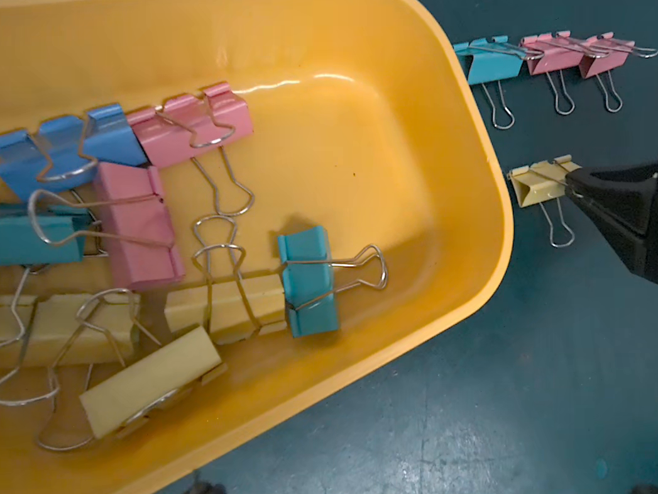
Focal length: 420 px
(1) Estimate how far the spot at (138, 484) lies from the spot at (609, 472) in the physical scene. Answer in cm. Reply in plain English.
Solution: The actual distance between the spot at (609, 472) and the spot at (138, 484) is close to 28.1cm.
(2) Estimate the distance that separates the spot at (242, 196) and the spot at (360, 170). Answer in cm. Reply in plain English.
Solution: A string stretched from the spot at (242, 196) to the spot at (360, 170) would measure 6.6cm.
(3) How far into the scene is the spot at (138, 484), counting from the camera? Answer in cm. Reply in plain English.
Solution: The camera sees the spot at (138, 484) at a depth of 14.7cm.
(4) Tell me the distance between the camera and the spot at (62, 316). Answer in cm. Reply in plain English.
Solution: From the lens, the spot at (62, 316) is about 20.0cm away.
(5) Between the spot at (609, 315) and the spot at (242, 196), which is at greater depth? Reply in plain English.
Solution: Comparing the spot at (609, 315) with the spot at (242, 196), the object at greater depth is the spot at (609, 315).
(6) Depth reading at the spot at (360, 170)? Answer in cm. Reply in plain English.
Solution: From the viewpoint of this photo, the spot at (360, 170) is 25.2cm away.
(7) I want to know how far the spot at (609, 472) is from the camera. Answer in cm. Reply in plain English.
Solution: Relative to the camera, the spot at (609, 472) sits at a depth of 25.0cm.
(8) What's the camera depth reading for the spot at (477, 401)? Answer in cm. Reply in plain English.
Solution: The spot at (477, 401) sits 24.2cm from the camera.
